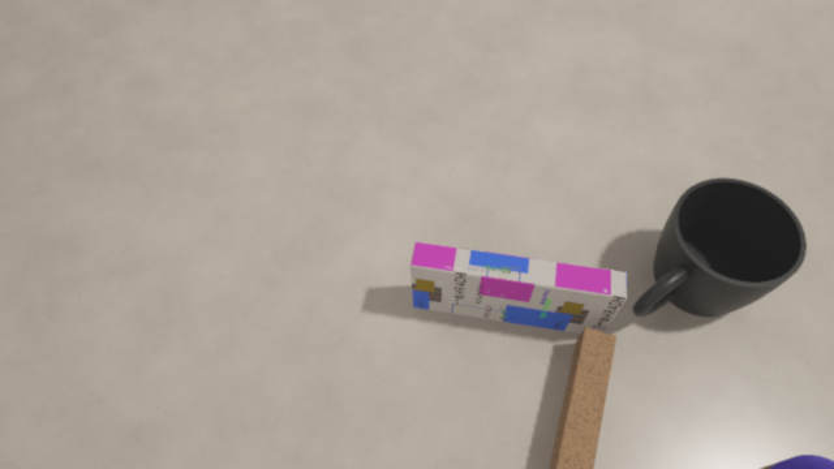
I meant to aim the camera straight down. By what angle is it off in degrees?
30 deg
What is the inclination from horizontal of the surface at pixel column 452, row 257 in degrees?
0 deg
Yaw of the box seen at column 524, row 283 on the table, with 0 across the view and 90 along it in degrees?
10 deg
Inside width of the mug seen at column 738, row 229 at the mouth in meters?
0.08m
